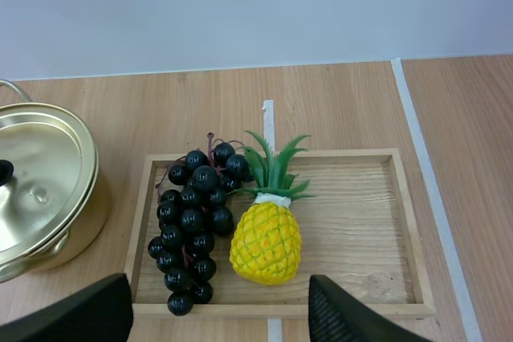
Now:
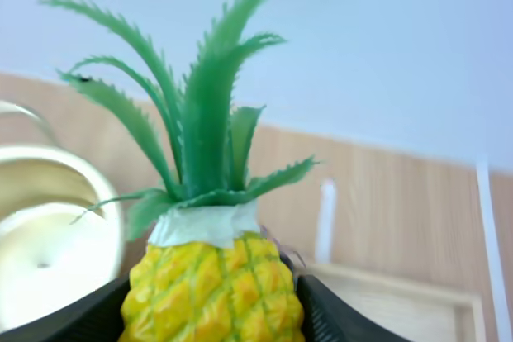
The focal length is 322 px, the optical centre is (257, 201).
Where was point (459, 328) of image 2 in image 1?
[387, 175]
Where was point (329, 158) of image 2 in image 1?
[265, 81]
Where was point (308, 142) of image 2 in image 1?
[246, 74]
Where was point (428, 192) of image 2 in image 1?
[351, 88]
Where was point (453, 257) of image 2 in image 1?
[378, 129]
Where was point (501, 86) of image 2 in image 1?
out of view
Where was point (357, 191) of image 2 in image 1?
[292, 100]
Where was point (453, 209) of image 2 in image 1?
[374, 95]
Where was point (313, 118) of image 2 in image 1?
[247, 55]
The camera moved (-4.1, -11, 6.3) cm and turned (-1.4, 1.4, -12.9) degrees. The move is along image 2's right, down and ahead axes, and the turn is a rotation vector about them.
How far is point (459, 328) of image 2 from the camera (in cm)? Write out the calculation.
Match in image 1: (387, 175)
Lens distortion: small
Corrected for the turn = (387, 175) rotated by (1.4, -1.4, 12.9) degrees = (382, 196)
Parallax in y = 196 - 328 = -132 px
Pixels from centre = 196 - 201 = -5 px
Depth = (focal length * move down - pixels from centre * move ahead) / parallax = (322 * (-11) - (-5) * 6.3) / (-132) = (-3542 - (-31.5)) / (-132) = -3510.5 / (-132) = 26.6 cm
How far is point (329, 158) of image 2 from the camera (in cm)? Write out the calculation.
Match in image 1: (265, 81)
Lens distortion: small
Corrected for the turn = (265, 81) rotated by (1.4, -1.4, 12.9) degrees = (285, 76)
Parallax in y = 76 - 158 = -82 px
Pixels from centre = 76 - 201 = -125 px
Depth = (focal length * move down - pixels from centre * move ahead) / parallax = (322 * (-11) - (-125) * 6.3) / (-82) = (-3542 - (-787.5)) / (-82) = -2754.5 / (-82) = 33.6 cm
